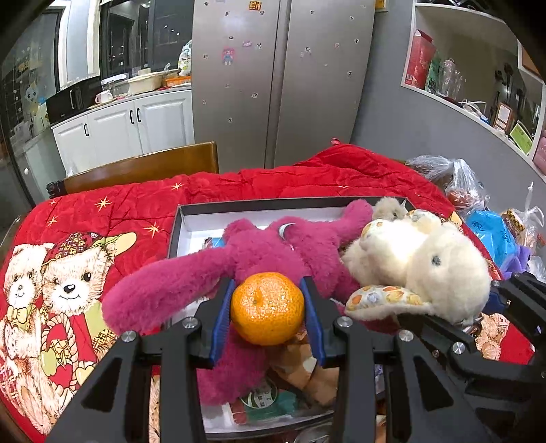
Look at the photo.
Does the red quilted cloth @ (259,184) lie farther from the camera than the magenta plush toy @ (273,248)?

yes

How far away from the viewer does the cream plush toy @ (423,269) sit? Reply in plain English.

The camera is separated from the cream plush toy @ (423,269) by 9.1 centimetres.

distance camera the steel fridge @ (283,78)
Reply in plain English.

The estimated depth of the steel fridge @ (283,78) from the camera is 82.2 centimetres.

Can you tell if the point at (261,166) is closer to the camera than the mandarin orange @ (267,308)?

no

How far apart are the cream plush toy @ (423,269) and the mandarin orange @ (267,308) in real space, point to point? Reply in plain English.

Between the cream plush toy @ (423,269) and the mandarin orange @ (267,308), the distance is 8.7 centimetres.

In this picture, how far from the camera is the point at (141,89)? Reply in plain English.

In this image, the depth of the point at (141,89) is roughly 104.1 centimetres.

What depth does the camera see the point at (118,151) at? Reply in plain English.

Measured from the camera, the point at (118,151) is 123.1 centimetres away.

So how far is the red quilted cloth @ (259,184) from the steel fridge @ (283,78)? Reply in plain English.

Straight-line distance, the red quilted cloth @ (259,184) to the steel fridge @ (283,78): 83.5 centimetres.

